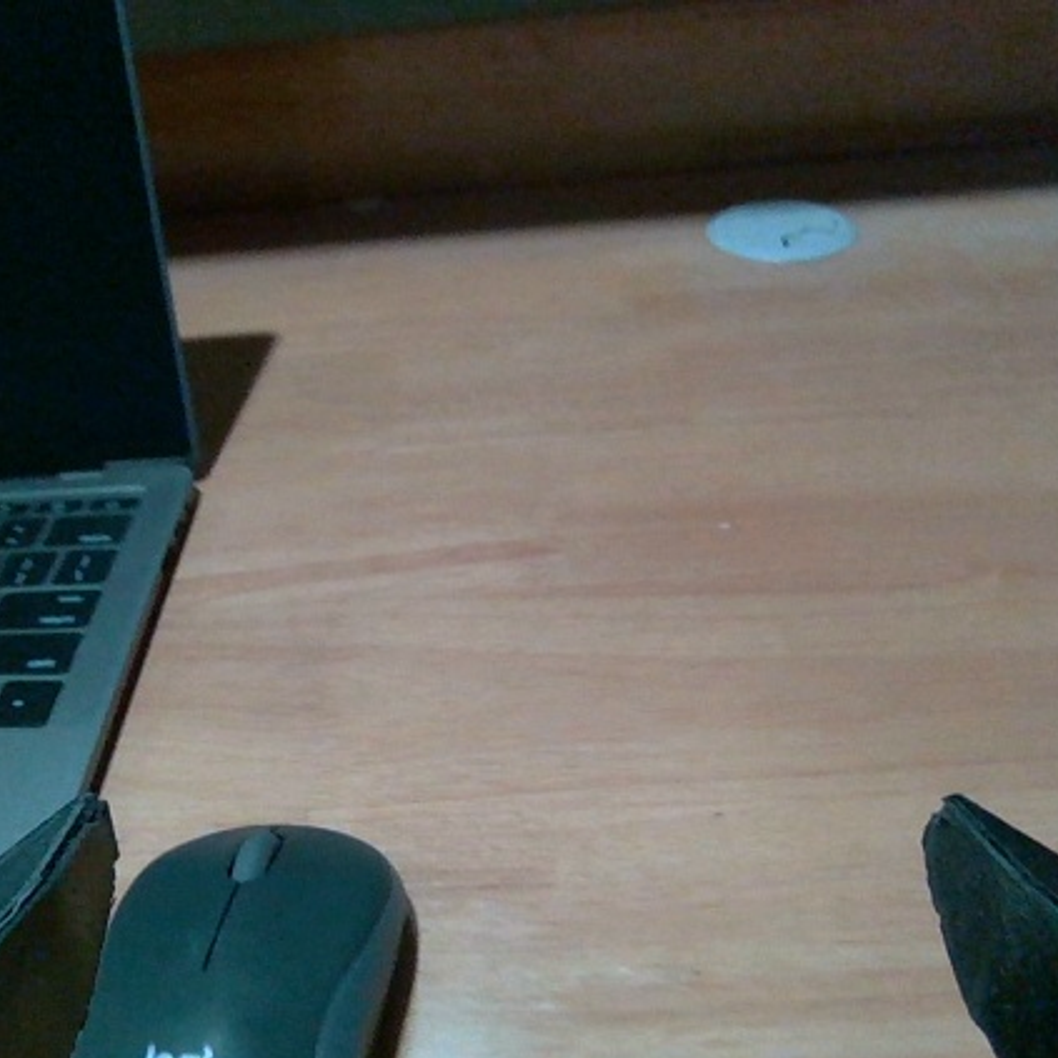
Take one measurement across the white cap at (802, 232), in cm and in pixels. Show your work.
Actual size ≈ 7.1 cm
Edge pixels: (706, 232), (856, 232)
Size in the image = 856 - 706 = 150 px
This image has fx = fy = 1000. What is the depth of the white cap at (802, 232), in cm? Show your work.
Distance from the camera = focal length × actual size / size in the image = 1000 × 7.1 / 150 = 47.3 cm
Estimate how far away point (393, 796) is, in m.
0.248
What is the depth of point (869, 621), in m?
0.278
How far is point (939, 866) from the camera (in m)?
0.100
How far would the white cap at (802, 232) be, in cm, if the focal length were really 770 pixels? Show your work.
Distance from the camera = focal length × actual size / size in the image = 770 × 7.1 / 150 = 36.4 cm
